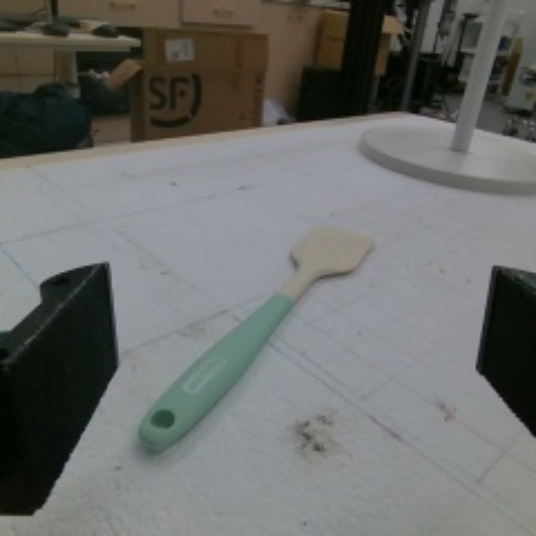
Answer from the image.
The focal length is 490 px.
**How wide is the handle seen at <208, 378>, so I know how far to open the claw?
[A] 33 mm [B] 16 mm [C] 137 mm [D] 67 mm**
B

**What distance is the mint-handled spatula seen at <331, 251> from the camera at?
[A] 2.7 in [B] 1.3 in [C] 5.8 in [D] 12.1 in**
D

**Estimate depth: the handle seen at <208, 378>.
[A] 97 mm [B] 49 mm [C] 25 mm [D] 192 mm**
D

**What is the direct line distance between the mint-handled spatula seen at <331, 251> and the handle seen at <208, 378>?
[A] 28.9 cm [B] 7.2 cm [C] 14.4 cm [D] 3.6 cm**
C

